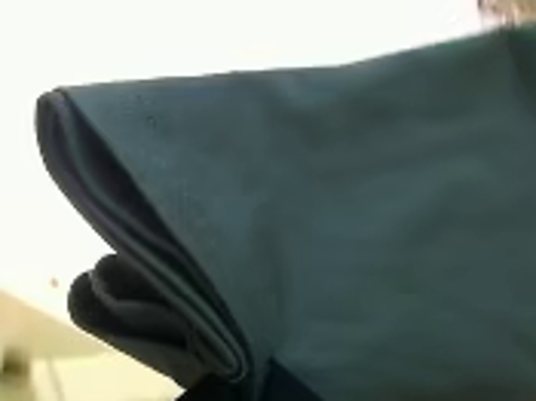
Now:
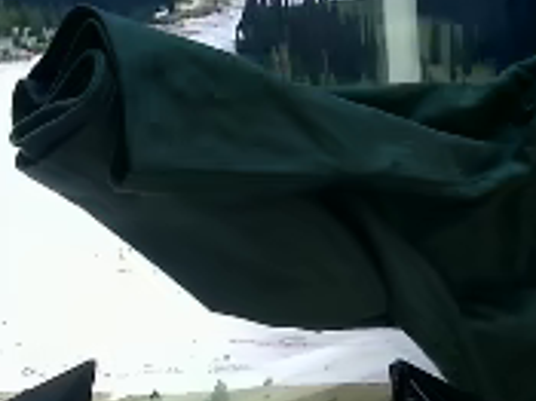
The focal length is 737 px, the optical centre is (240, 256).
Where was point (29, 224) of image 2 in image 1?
[57, 34]
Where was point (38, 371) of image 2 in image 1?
[52, 220]
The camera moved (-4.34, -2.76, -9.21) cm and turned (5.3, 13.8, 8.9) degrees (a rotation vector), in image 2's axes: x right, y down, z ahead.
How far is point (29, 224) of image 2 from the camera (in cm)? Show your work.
Same point in image 1: (57, 34)
Lens distortion: small
With the camera's turn undone = (57, 34) rotated by (-5.3, -13.8, -8.9) degrees = (-171, 136)
Shift in x = -171 − 29 = -200 px
Pixels from centre = -171 − 240 = -411 px
Depth = (focal length × move right − pixels from centre × move ahead) / shift = (737 × (-4.34) − (-411) × (-9.21)) / (-200) = (-3198.58 − 3785.31) / (-200) = -6983.89 / (-200) = 34.9 cm
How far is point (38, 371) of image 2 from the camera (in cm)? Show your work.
Same point in image 1: (52, 220)
Lens distortion: small
With the camera's turn undone = (52, 220) rotated by (-5.3, -13.8, -8.9) degrees = (-152, 335)
Shift in x = -152 − 38 = -190 px
Pixels from centre = -152 − 240 = -392 px
Depth = (focal length × move right − pixels from centre × move ahead) / shift = (737 × (-4.34) − (-392) × (-9.21)) / (-190) = (-3198.58 − 3610.32) / (-190) = -6808.9 / (-190) = 35.8 cm
